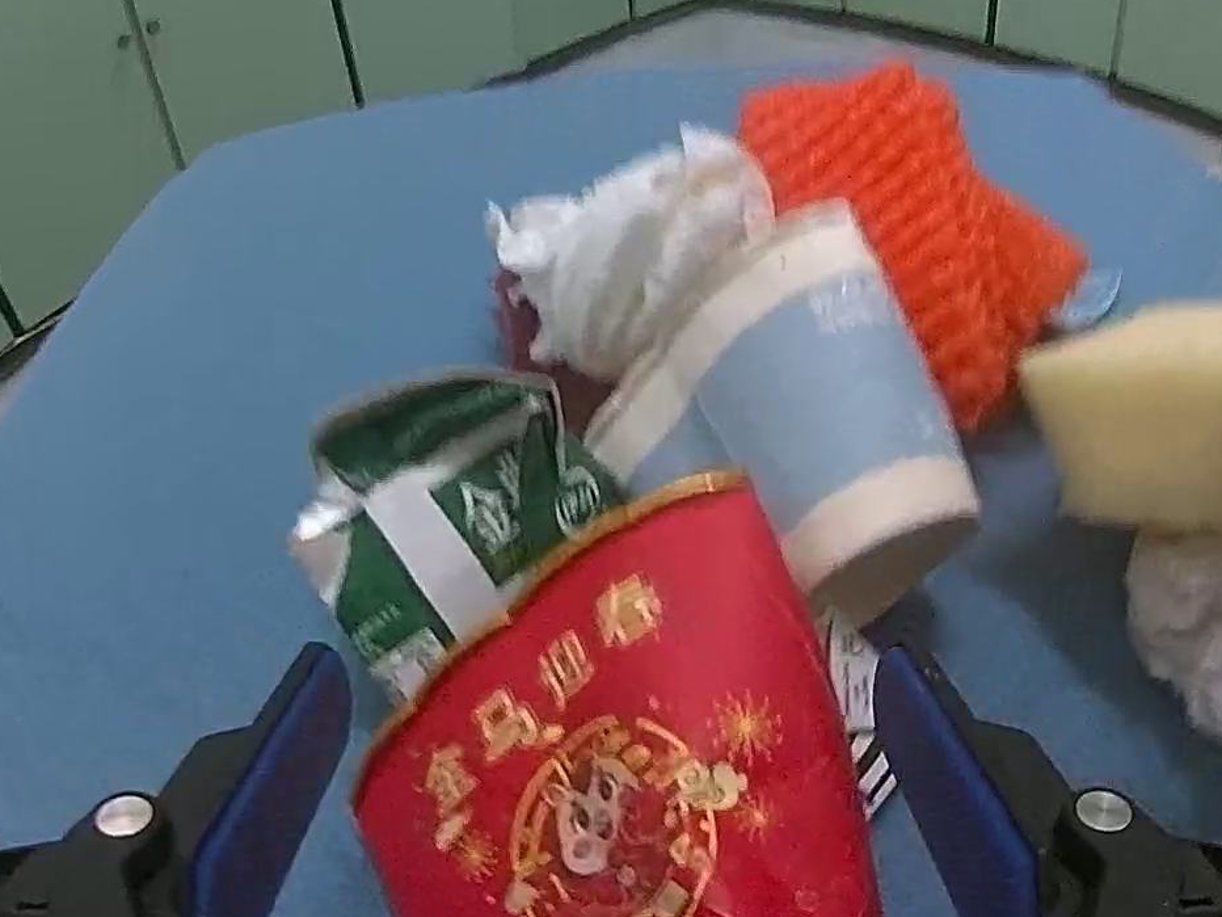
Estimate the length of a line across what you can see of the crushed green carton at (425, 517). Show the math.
Physical span: about 6.1 cm
Opposite edges: (319, 591), (563, 422)
Span in pixels = sqrt((563 - 319)^2 + (591 - 422)^2) = 297 px
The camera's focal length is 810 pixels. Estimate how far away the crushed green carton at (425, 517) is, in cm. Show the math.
Depth = focal length * physical span / span in pixels = 810 * 6.1 / 297 = 16.6 cm
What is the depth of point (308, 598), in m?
0.19
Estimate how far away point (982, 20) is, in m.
1.80
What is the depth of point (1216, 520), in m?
0.12
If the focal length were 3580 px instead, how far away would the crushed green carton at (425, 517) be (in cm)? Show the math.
Depth = focal length * physical span / span in pixels = 3580 * 6.1 / 297 = 73.5 cm
